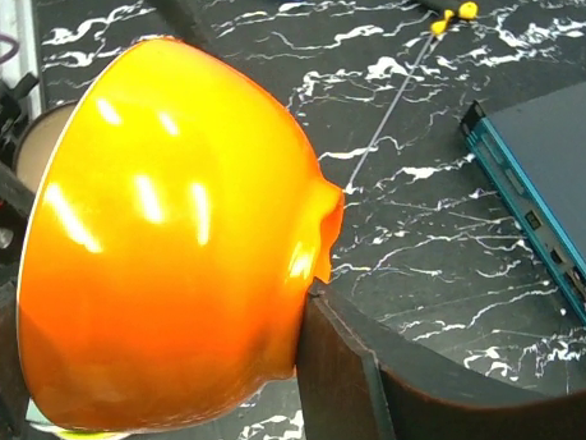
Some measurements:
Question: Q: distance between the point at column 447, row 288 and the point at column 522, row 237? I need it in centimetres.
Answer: about 8.8 cm

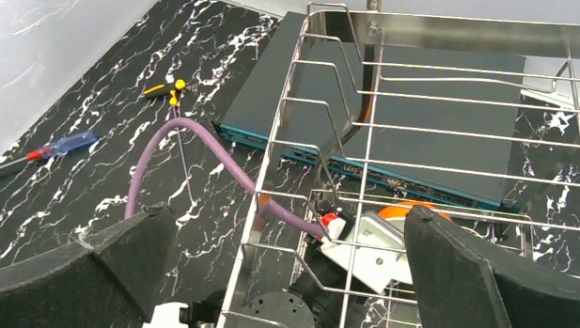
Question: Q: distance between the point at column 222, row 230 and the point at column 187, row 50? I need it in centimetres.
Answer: about 40.9 cm

